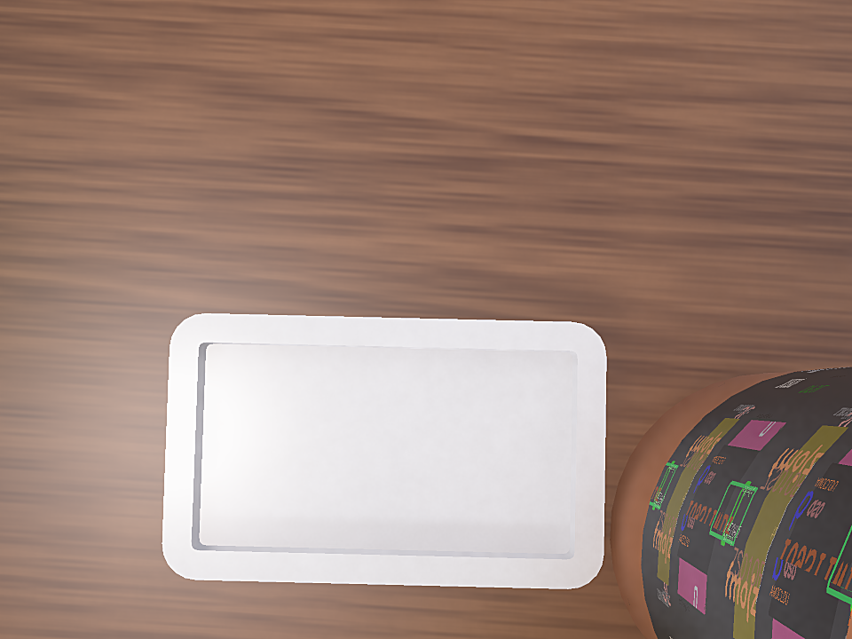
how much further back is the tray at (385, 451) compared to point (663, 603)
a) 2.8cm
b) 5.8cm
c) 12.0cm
b) 5.8cm
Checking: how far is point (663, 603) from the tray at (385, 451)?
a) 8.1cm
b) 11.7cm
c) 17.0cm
a) 8.1cm
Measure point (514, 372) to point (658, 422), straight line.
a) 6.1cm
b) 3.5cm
b) 3.5cm
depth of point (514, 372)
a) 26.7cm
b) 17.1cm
a) 26.7cm
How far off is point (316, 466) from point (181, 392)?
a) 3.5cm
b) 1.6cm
a) 3.5cm
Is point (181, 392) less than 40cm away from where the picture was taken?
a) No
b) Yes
b) Yes
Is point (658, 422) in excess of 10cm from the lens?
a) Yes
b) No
a) Yes
